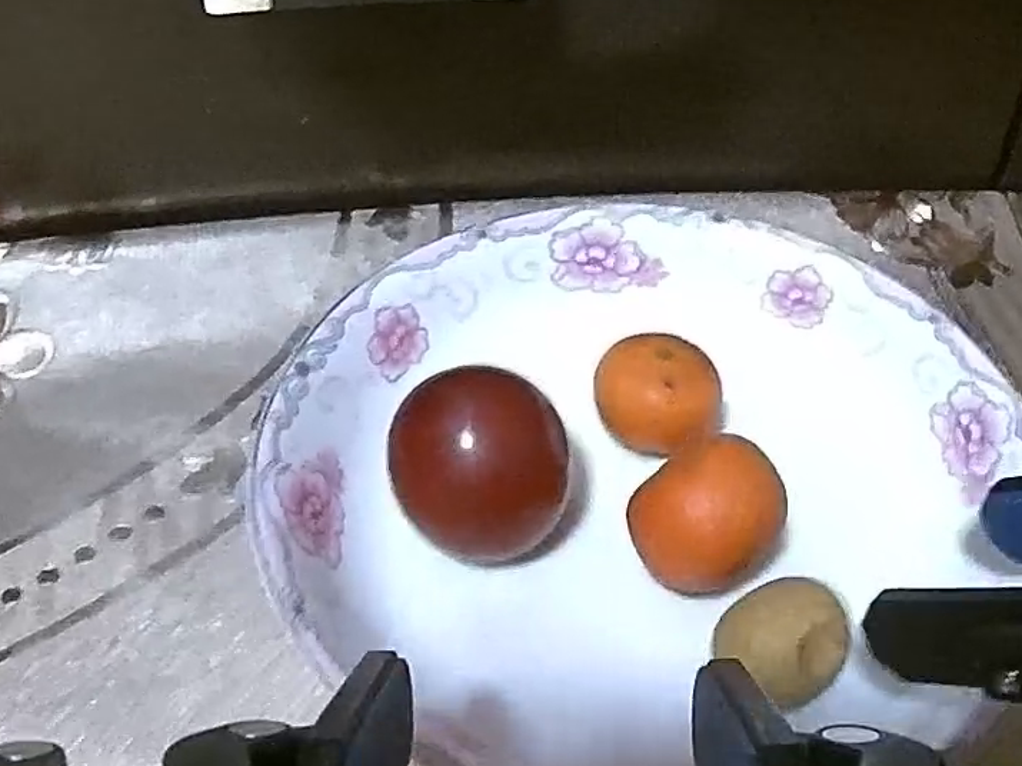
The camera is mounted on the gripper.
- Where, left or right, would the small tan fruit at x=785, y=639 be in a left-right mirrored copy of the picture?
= left
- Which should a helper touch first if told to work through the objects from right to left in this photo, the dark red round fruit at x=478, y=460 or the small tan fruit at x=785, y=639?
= the small tan fruit
